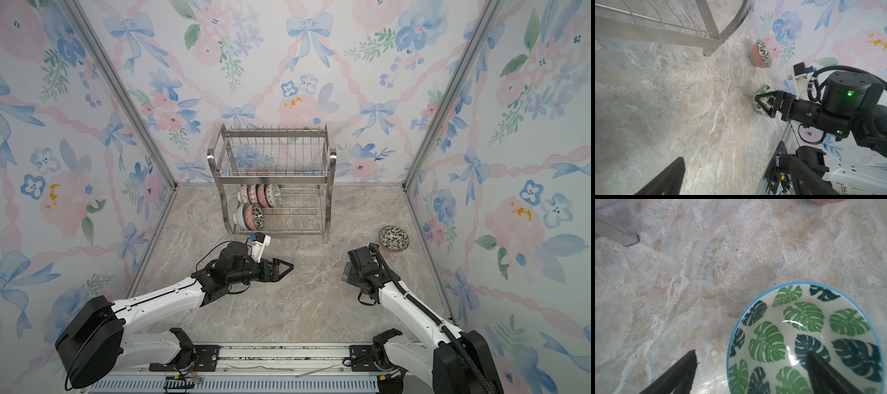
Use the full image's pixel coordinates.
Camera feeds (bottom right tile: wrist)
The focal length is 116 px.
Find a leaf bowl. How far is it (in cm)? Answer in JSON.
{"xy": [806, 323], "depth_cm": 13.6}
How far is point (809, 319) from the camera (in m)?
0.13
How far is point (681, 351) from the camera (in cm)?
14.8
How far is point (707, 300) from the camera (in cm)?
15.2
